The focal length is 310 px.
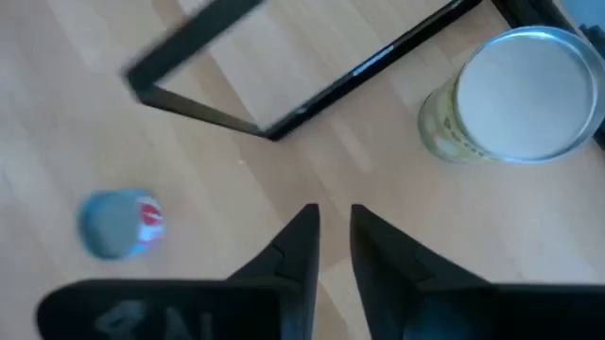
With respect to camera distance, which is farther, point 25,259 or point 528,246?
point 25,259

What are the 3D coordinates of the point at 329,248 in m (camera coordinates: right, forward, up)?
(0.024, 0.267, -0.069)

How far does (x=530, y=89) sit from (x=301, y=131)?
0.546 feet

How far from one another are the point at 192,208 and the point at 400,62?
0.746ft

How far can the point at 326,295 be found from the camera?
0.877ft

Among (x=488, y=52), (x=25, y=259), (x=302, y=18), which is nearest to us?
(x=488, y=52)

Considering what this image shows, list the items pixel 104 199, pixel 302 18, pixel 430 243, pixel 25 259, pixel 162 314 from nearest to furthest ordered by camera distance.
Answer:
pixel 162 314 < pixel 302 18 < pixel 430 243 < pixel 104 199 < pixel 25 259

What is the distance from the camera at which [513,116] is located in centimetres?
15.1

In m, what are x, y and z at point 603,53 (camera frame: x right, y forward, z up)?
(0.216, 0.217, 0.083)

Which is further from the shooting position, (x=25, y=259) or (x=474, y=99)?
(x=25, y=259)

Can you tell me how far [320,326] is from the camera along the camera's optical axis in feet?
0.880

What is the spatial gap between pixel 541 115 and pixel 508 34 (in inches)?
1.71

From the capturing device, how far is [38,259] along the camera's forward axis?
321 millimetres

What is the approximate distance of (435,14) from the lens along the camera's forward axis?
21.2 cm

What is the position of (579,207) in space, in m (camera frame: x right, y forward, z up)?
(0.213, 0.231, -0.029)

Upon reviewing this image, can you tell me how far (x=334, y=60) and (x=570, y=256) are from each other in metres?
0.235

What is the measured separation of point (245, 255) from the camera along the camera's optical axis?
28.0cm

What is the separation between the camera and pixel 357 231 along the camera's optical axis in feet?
0.295

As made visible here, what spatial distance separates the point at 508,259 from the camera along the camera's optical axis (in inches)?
9.50

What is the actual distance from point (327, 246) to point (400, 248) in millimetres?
202

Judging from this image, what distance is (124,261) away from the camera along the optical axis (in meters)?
0.302

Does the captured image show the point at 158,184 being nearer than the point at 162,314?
No

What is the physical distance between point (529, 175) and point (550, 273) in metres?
0.078
